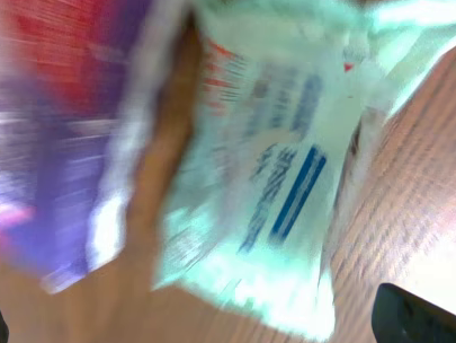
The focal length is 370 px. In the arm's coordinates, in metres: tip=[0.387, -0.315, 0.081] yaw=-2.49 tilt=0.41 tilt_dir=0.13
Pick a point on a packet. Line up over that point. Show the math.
Packet: at (320, 59)
Where the gripper would land: (245, 222)
Error right in the picture ~ 0.029 m
Error up in the picture ~ 0.075 m
Picture right, in the arm's axes = (cos(yaw), sin(yaw)) = (cos(-2.49), sin(-2.49)) = (-0.795, -0.606)
Picture up, in the arm's axes = (-sin(yaw), cos(yaw)) = (0.606, -0.795)
Move = error right * picture right + error up * picture up = 0.029 * (-0.795, -0.606) + 0.075 * (0.606, -0.795) = (0.022, -0.077) m
Target = tip + move = (0.387, -0.315) + (0.022, -0.077) = (0.409, -0.392) m
Distance to move = sqrt(0.022**2 + (-0.077)**2) = 0.080 m
Lined up to begin with (within 0.02 m)? 0.080 >= 0.02, so no
